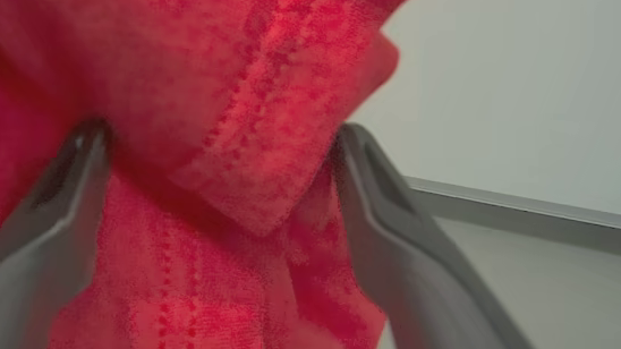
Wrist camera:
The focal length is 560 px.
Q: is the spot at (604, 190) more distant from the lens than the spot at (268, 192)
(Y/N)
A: Y
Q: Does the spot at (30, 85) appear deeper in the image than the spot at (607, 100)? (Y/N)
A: N
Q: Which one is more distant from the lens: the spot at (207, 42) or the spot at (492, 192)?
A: spot at (492, 192)
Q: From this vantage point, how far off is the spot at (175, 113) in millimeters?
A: 92
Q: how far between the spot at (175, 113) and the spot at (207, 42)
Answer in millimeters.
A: 14
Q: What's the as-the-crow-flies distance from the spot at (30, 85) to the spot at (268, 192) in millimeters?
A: 49
